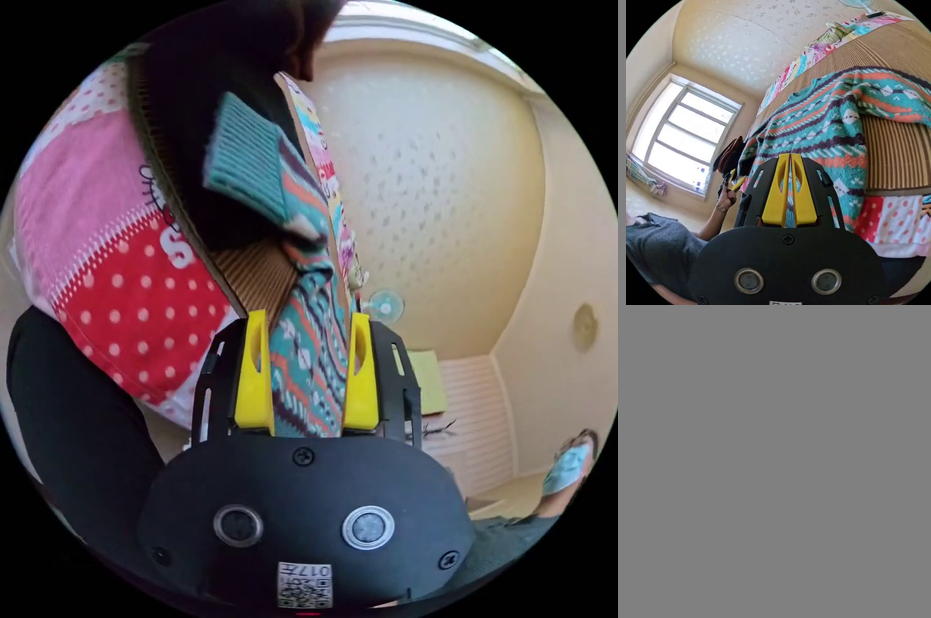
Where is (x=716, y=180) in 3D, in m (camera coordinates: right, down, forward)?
(-0.990, 0.429, 1.515)

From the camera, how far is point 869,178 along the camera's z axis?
0.146 metres

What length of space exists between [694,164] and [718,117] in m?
0.970

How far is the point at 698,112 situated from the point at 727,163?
1.581 m

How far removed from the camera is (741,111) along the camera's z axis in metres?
1.898

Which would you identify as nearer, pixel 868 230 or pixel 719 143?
pixel 868 230

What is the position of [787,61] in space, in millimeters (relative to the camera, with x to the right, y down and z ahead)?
(96, -1292, 1200)

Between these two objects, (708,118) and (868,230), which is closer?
(868,230)

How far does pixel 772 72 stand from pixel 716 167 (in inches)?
61.46

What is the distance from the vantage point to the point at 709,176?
59.49 inches

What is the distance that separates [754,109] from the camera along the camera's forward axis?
1999mm

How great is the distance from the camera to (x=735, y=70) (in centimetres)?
149.1

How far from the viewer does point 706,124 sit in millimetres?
1705

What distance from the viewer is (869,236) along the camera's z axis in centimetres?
10.2

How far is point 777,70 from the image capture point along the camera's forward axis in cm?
138.2

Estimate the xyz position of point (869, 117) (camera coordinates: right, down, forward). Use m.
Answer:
(0.209, -0.086, 0.183)

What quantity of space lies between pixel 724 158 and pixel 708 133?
119.5 cm

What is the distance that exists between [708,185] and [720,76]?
196.8 centimetres

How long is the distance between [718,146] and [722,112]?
72.0 cm

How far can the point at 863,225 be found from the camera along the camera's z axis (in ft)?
0.387
